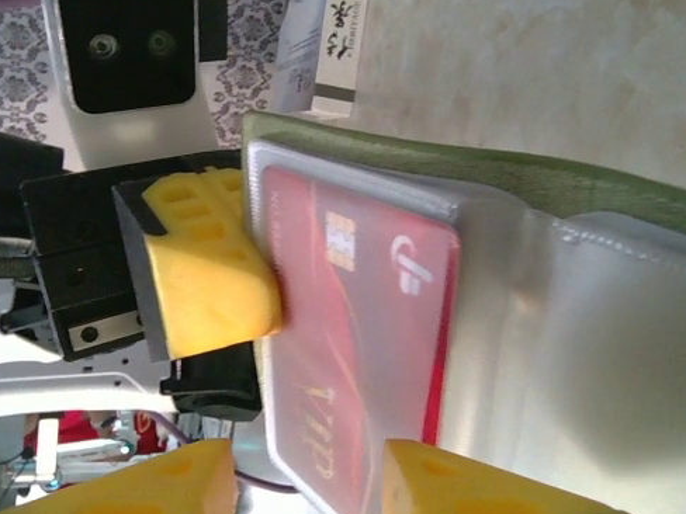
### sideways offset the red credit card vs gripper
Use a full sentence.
Seen from the wrist camera, the red credit card is offset from the fingertips by 1.0 cm to the right.

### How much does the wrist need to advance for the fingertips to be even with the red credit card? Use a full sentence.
To be level with the red credit card, the gripper must still advance 2.9 cm.

